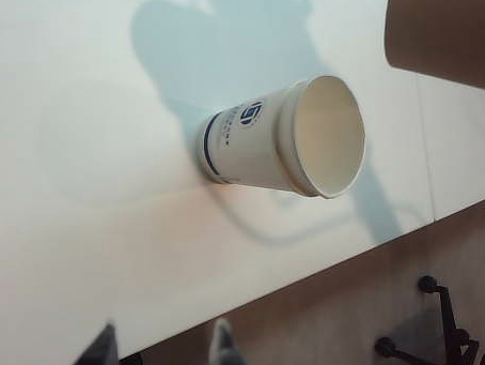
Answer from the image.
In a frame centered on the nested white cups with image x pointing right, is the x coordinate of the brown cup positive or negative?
Positive
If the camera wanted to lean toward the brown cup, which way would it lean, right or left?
Right
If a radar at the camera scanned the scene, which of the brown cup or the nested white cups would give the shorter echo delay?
The brown cup
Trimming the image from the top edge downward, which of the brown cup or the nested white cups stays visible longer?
The nested white cups
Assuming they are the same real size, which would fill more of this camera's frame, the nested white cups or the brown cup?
The brown cup
